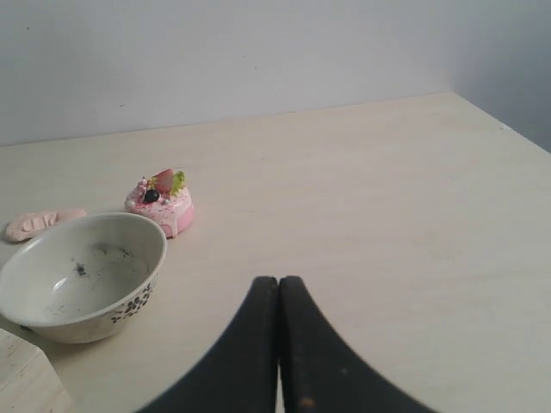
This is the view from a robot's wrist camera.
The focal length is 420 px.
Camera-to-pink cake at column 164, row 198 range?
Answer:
0.421 metres.
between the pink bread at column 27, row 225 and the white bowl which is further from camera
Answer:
The pink bread.
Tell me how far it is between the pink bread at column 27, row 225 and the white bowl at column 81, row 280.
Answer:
0.128 metres.
